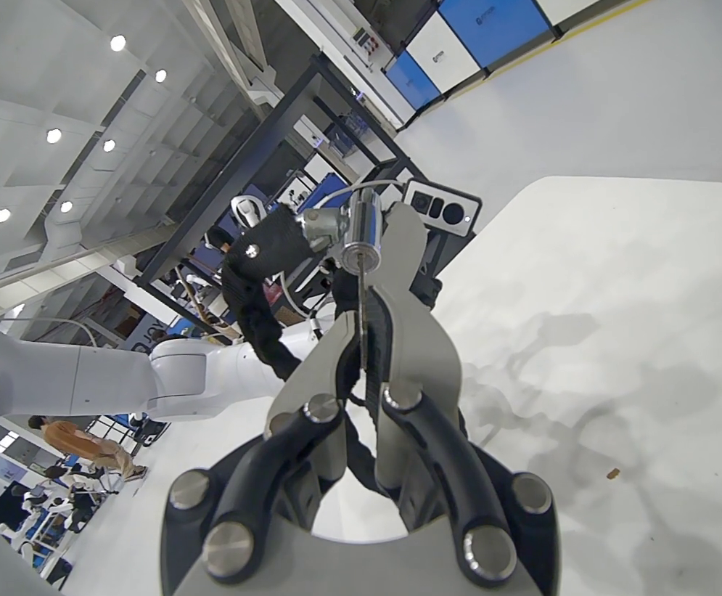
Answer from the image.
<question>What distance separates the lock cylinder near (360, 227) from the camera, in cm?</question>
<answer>15.6 cm</answer>
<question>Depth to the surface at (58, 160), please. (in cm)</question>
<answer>466.9 cm</answer>
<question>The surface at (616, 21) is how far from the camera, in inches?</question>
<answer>105.0 in</answer>
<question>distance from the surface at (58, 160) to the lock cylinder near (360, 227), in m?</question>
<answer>6.380 m</answer>
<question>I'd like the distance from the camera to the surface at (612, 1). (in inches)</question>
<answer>111.5 in</answer>
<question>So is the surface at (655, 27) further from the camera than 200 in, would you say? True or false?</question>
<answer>false</answer>
